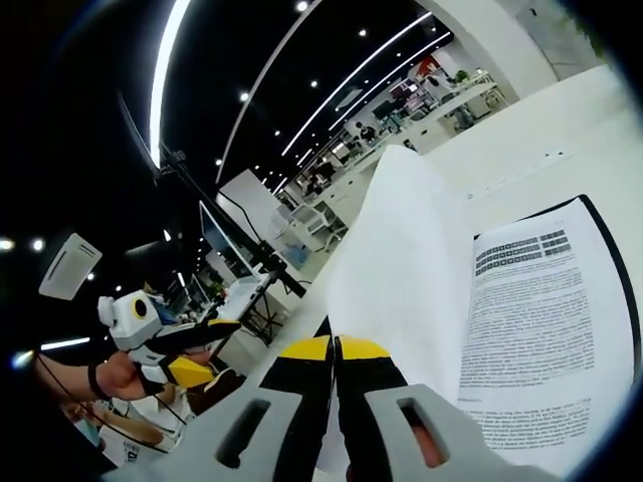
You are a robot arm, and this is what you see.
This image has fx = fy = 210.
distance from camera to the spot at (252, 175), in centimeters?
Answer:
481.6 cm
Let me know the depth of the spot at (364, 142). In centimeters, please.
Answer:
490.9 cm
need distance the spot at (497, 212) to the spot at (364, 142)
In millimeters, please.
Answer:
5360 mm
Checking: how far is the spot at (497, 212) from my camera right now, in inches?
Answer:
10.0 in
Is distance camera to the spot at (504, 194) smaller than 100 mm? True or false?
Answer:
False
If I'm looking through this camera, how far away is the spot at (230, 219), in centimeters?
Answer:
61.2 cm
